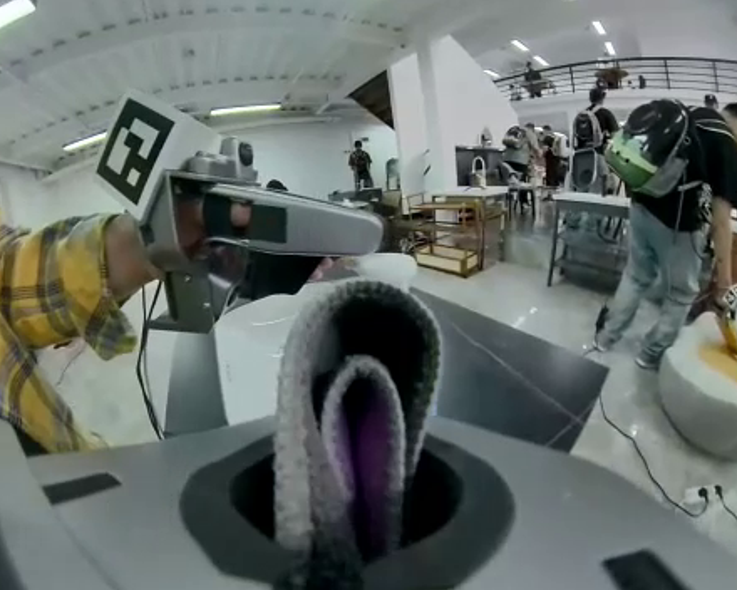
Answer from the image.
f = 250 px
A string stretched from the spot at pixel (305, 228) to the spot at pixel (536, 263) would measure 2.90 m.
Of the spot at pixel (305, 228) and the spot at pixel (583, 253), the one with the larger depth is the spot at pixel (583, 253).
From the viewpoint of this photo, the spot at pixel (211, 87) is 2.74 m away.
From the viewpoint of this photo, the spot at pixel (178, 210) is 0.12 m away.
Judging by eye, the spot at pixel (339, 89) is 3.71 m from the camera.
The spot at pixel (211, 87) and the spot at pixel (339, 89) are 2.17 m apart.
Seen from the camera, the spot at pixel (136, 262) lies at a depth of 0.13 m.
